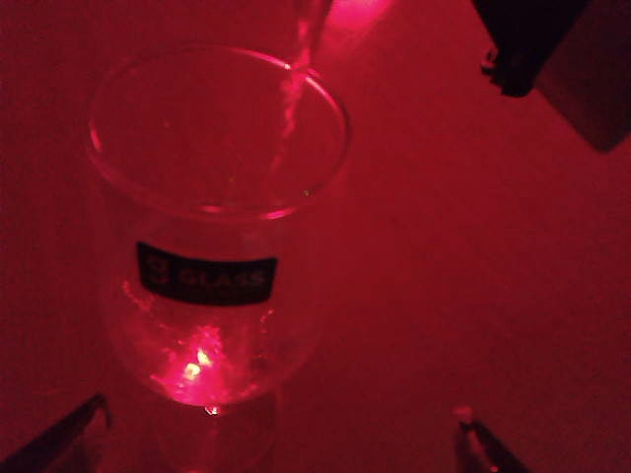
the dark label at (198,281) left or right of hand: left
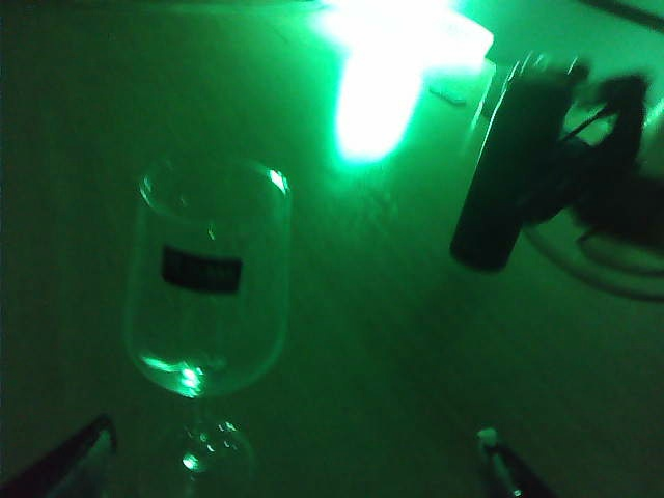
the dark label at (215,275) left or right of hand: left
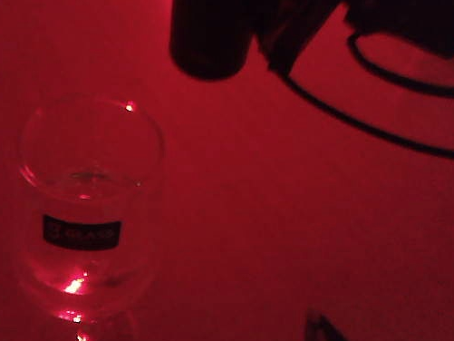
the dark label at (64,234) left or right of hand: left
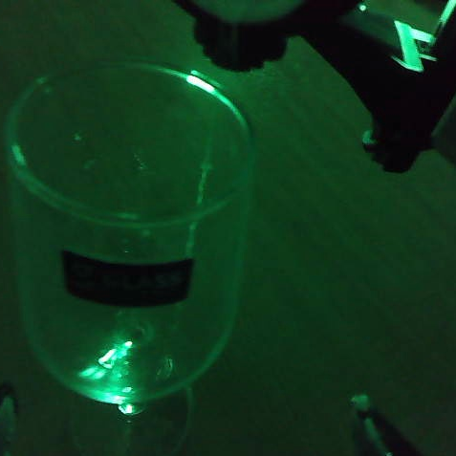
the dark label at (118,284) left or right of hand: left
